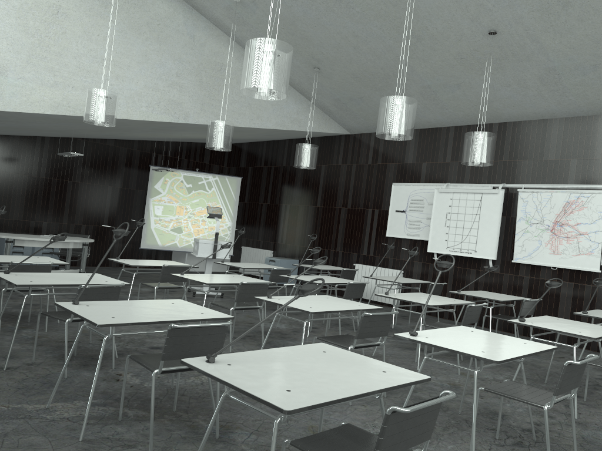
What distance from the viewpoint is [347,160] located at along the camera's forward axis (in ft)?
34.4

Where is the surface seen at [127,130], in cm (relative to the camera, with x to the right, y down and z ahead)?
(-304, -166, 911)

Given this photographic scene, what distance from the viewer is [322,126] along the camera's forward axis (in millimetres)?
9923

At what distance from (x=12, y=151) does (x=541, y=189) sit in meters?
9.34

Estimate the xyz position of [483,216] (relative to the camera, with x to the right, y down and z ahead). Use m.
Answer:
(2.83, -0.13, 8.07)

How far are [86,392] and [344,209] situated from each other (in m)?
7.36

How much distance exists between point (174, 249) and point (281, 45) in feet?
26.8

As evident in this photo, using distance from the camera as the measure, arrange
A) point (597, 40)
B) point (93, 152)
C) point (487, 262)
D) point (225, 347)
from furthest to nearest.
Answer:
1. point (93, 152)
2. point (487, 262)
3. point (597, 40)
4. point (225, 347)

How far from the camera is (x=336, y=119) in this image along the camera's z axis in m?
10.1

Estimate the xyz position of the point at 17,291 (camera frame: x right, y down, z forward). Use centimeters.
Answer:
(-229, 53, 421)

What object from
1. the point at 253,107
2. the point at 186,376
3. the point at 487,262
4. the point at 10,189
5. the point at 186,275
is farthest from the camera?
the point at 10,189

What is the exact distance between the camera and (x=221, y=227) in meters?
11.7

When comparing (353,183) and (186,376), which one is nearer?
(186,376)

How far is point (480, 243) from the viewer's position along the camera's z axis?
8069mm

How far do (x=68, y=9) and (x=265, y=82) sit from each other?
14.2ft

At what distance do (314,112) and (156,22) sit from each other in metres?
3.36

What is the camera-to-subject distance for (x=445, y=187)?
28.9 feet

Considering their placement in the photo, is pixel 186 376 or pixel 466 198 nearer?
pixel 186 376

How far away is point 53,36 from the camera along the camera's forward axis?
653 cm

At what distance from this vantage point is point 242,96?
8.59 meters

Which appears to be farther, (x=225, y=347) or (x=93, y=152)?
(x=93, y=152)

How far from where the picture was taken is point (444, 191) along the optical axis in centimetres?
857

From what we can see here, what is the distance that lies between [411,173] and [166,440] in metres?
7.29
